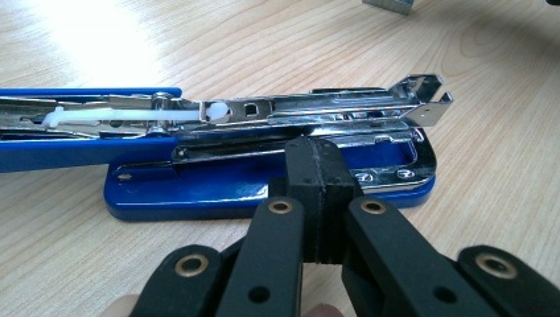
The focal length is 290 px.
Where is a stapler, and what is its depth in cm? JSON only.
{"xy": [192, 153], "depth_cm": 10.4}
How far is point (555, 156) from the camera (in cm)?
14.6
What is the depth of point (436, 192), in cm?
12.8
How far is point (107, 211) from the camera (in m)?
0.110
